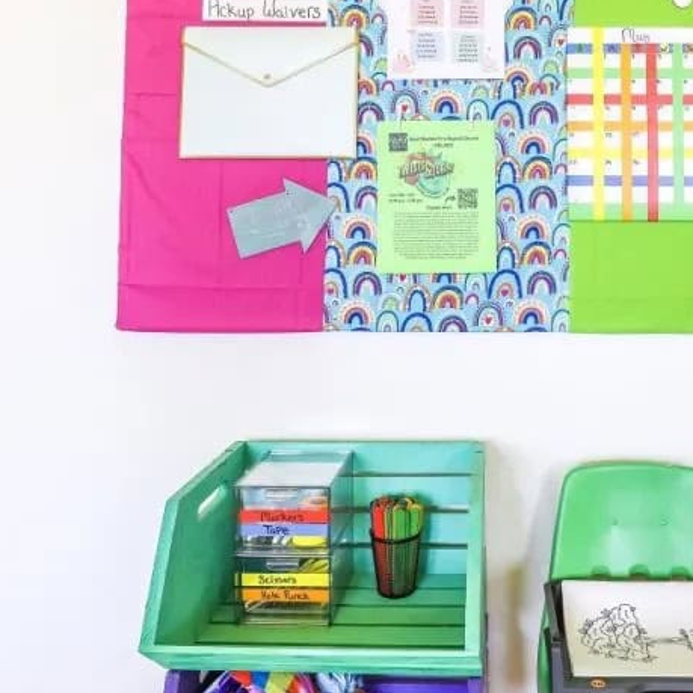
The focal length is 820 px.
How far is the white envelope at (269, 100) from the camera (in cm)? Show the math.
Edges: (180, 92), (357, 92)
Real span ≈ 34.6 cm
Span in pixels = 357 - 180 = 177 px
Depth = focal length * real span / span in pixels = 820 * 34.6 / 177 = 160.3 cm
